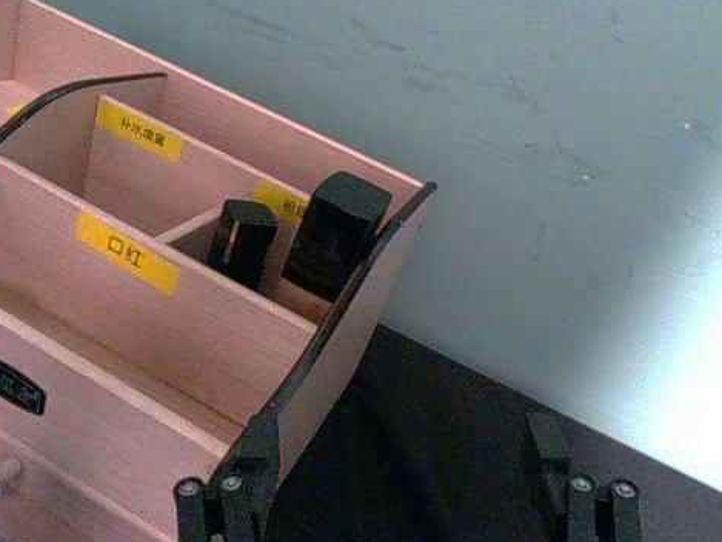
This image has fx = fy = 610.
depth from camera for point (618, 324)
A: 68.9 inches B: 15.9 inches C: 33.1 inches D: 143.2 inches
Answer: B
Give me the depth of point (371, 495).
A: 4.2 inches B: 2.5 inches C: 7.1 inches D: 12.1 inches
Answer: D
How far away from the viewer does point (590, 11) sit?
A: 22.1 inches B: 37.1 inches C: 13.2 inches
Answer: C
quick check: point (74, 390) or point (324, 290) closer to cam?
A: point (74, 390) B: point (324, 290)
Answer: A
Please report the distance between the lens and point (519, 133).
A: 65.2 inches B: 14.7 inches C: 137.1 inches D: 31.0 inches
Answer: B
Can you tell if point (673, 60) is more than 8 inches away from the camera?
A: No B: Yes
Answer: B
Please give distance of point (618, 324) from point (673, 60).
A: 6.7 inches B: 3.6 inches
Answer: A
